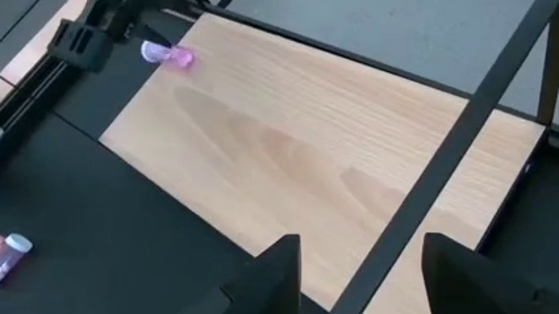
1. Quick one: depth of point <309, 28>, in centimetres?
178.8 cm
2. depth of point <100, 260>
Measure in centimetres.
47.5 cm
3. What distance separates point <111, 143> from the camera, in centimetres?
48.5 cm
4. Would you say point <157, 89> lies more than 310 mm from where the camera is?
yes
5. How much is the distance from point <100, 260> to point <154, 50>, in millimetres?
246 mm
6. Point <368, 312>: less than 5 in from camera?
no
